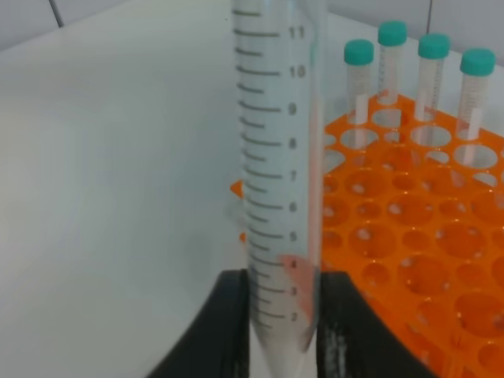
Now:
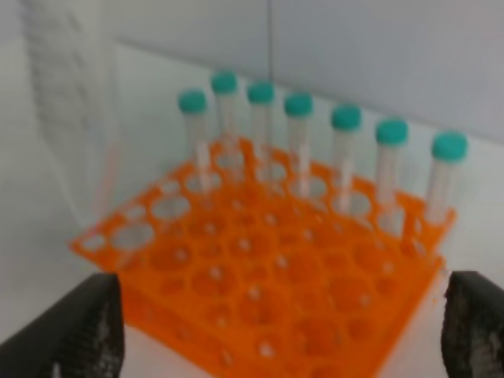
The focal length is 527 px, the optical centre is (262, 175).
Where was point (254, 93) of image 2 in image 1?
[425, 46]
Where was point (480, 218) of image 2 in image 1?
out of view
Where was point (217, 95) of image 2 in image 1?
[382, 47]
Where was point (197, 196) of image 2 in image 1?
[351, 152]
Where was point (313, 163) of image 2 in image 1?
[482, 130]
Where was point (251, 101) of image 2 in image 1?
[421, 55]
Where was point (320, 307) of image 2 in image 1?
[486, 285]
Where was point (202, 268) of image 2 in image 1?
[359, 227]
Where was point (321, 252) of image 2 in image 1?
[489, 227]
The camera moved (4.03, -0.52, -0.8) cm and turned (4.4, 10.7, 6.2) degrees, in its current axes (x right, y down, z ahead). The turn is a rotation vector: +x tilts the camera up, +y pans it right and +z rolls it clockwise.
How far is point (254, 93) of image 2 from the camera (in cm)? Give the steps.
Match in image 1: (425, 46)
Lens distortion: small
Without the rotation = (425, 46) rotated by (-4.4, -10.7, -6.2) degrees = (309, 81)
Shift in x = 309 − 254 = 55 px
Pixels from centre = 309 − 262 = 47 px
Depth = (focal length × move right − pixels from centre × move ahead) ÷ shift = (527 × 4.03 − 47 × (-0.8)) ÷ 55 = (2123.81 − (-37.6)) ÷ 55 = 2161.41 ÷ 55 = 39.3 cm
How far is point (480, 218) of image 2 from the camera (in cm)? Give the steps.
Match in image 1: out of view, so can't triangulate
Depth ≈ 45.4 cm
